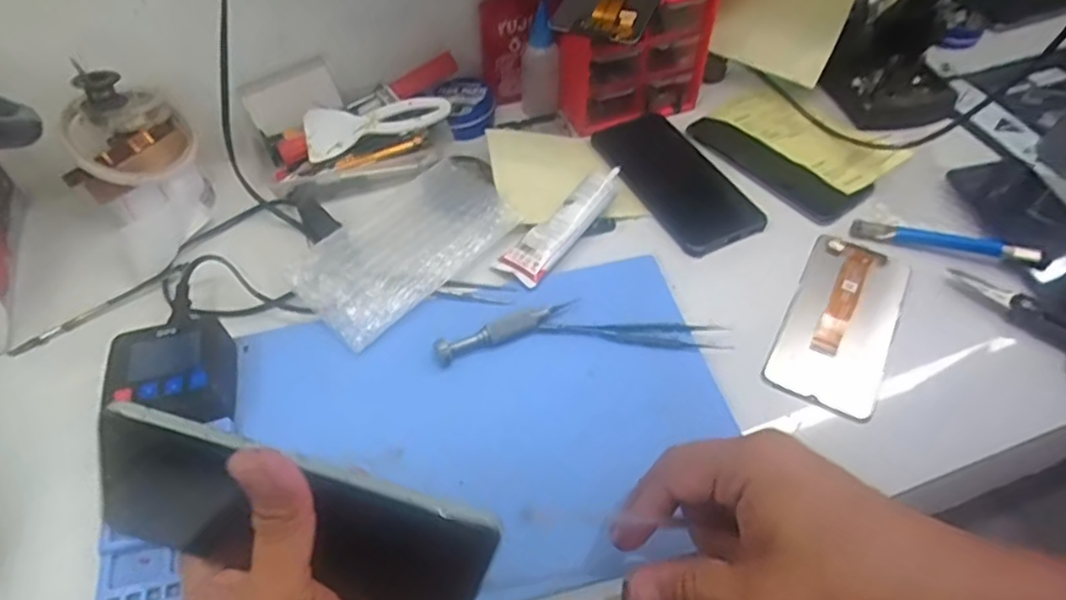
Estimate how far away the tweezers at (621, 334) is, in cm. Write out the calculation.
Opposite edges: (535, 331), (730, 347)
Physical size across the view ≈ 13.7 cm
Size in the image = √((730 - 535)² + (347 - 331)²) = 196 px
Focal length ≈ 670 px
Distance = focal length · physical size / size in the image = 670 · 13.7 / 196 = 46.8 cm
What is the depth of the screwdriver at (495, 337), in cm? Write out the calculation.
Opposite edges: (435, 356), (574, 301)
Physical size across the view ≈ 10.4 cm
Size in the image = √((574 - 435)² + (356 - 301)²) = 149 px
Distance = focal length · physical size / size in the image = 670 · 10.4 / 149 = 46.8 cm
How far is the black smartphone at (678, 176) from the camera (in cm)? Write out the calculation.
Opposite edges: (616, 124), (735, 242)
Physical size across the view ≈ 14.5 cm
Size in the image = √((735 - 616)² + (242 - 124)²) = 168 px
Distance = focal length · physical size / size in the image = 670 · 14.5 / 168 = 57.8 cm
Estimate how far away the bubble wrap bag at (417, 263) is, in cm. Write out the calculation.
Opposite edges: (318, 315), (489, 178)
Physical size across the view ≈ 16.7 cm
Size in the image = √((489 - 318)² + (315 - 178)²) = 219 px
Distance = focal length · physical size / size in the image = 670 · 16.7 / 219 = 51.1 cm
